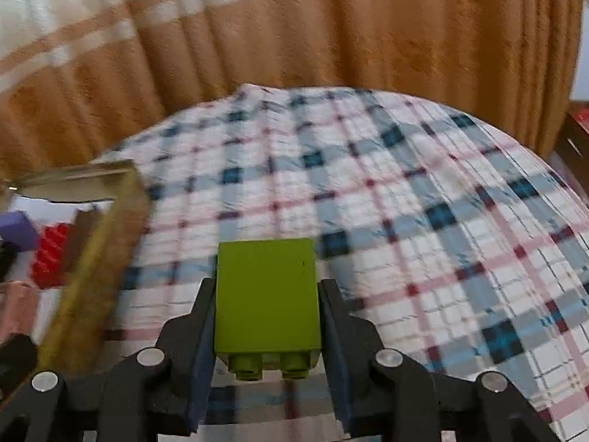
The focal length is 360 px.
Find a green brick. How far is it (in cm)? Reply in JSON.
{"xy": [267, 296], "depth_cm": 10.6}
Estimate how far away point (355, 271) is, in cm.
23.1
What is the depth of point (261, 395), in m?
0.179
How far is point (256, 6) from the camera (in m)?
0.521
